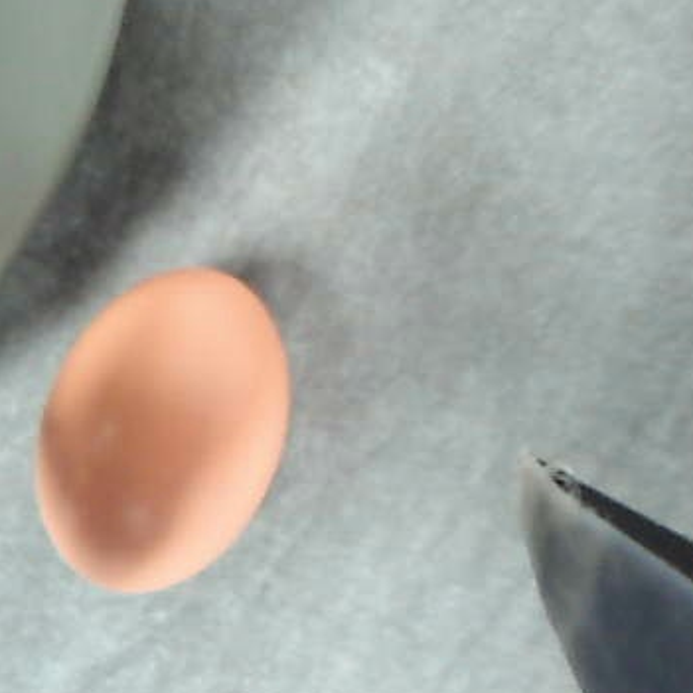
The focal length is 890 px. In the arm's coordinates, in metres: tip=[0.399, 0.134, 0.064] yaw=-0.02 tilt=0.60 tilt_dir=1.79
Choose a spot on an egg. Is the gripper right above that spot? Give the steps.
Egg: pixel (164, 429)
Spot straight below the gripper: (248, 481)
Gap right in the image ≈ -0.013 m
Gap up in the image ≈ 0.008 m
Image right, in the arm's axes = (cos(yaw), sin(yaw)) = (cos(-0.02), sin(-0.02)) = (1.000, -0.020)
Image up, in the arm's axes = (-sin(yaw), cos(yaw)) = (0.020, 1.000)
Move = gap right × image right + gap up × image up = -0.013 × (1.000, -0.020) + 0.008 × (0.020, 1.000) = (-0.013, 0.008) m
Goal = tip + move = (0.399, 0.134) + (-0.013, 0.008) = (0.386, 0.142) m
Length of the move = √((-0.013)² + 0.008²) = 0.015 m
Lined up (within 0.02 m)? 0.015 < 0.02, so yes
